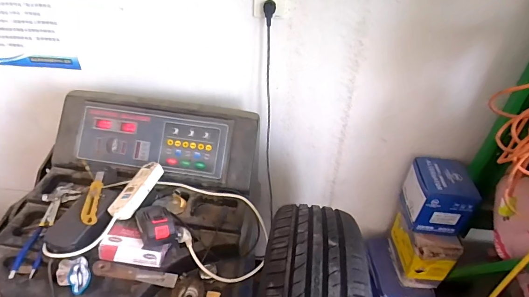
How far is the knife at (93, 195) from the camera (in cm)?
81.4
